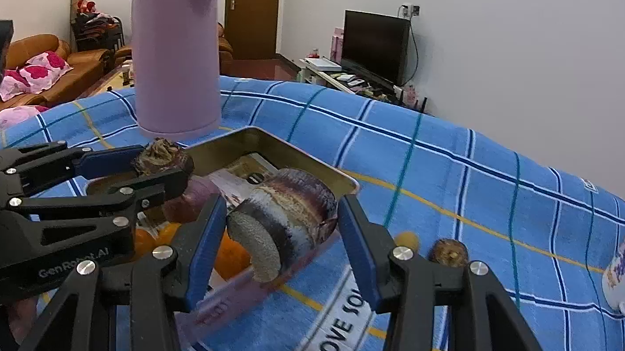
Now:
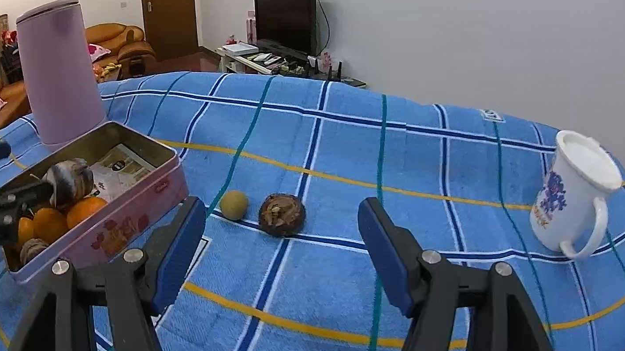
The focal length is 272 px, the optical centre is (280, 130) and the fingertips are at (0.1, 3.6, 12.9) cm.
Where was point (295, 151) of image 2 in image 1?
[446, 195]
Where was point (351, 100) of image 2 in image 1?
[492, 153]
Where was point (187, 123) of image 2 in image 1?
[336, 145]
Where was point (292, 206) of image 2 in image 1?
[462, 252]
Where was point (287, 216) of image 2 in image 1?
[459, 262]
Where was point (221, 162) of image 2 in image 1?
[378, 195]
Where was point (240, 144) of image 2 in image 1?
[399, 180]
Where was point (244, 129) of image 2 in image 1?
[399, 164]
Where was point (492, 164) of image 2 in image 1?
[585, 230]
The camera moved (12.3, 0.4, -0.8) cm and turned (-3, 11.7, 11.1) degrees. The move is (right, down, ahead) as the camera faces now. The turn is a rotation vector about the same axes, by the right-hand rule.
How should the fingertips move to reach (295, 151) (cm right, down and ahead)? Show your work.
Same point in image 1: (446, 195)
Lens distortion: too large to triangulate
Depth ≈ 30.2 cm
Right of the camera = (x - centre x) * depth / focal length = (295 - 280) * 30.2 / 272 = 1.7 cm
Down from the camera = (y - centre y) * depth / focal length = (151 - 130) * 30.2 / 272 = 2.3 cm
Offset = (right, down, depth) - fingertips = (1.7, 2.3, 30.2) - (0.1, 3.6, 12.9) = (1.6, -1.3, 17.3) cm
Between the fingers? no
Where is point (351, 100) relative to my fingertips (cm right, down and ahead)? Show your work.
Same point in image 1: (492, 153)
Lens distortion: too large to triangulate
Depth ≈ 32.4 cm
Right of the camera ≈ 8.6 cm
Down from the camera ≈ -3.7 cm
Offset = (right, down, depth) - fingertips = (8.6, -3.7, 32.4) - (0.1, 3.6, 12.9) = (8.5, -7.3, 19.5) cm
Between the fingers? no
